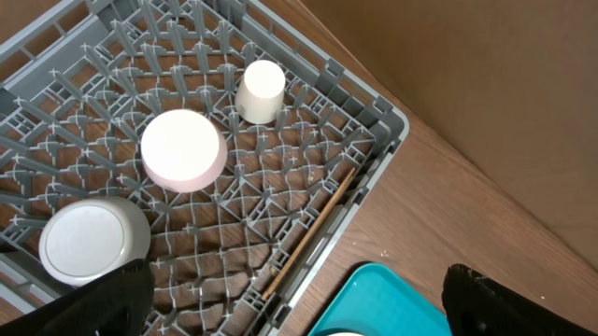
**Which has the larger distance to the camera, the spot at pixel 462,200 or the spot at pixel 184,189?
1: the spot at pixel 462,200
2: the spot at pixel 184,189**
1

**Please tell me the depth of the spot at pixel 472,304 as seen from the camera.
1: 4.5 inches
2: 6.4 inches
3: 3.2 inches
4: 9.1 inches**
3

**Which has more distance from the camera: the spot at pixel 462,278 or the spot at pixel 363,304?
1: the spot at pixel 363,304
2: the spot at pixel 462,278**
1

